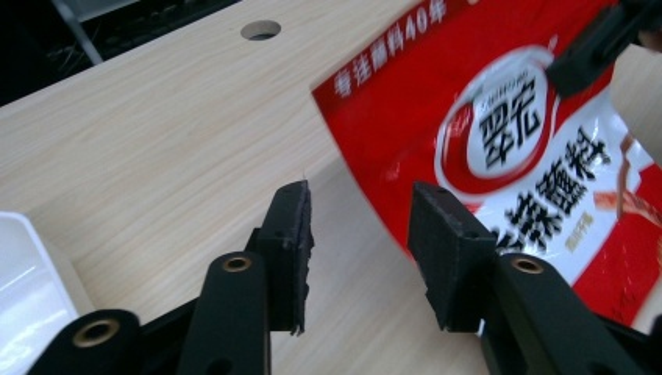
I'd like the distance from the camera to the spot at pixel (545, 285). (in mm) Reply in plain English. The depth of the spot at pixel (545, 285) is 64 mm.
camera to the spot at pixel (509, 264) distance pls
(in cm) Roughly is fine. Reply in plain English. The range from the camera to the spot at pixel (509, 264) is 7 cm.
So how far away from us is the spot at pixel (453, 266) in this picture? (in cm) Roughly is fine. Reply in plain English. The spot at pixel (453, 266) sits 8 cm from the camera.
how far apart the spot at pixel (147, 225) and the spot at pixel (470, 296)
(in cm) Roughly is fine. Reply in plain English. The segment joining the spot at pixel (147, 225) and the spot at pixel (470, 296) has a length of 24 cm.
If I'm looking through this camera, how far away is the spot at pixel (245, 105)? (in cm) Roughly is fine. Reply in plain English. The distance between the lens and the spot at pixel (245, 105) is 33 cm.
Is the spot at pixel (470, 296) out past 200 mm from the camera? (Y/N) N.
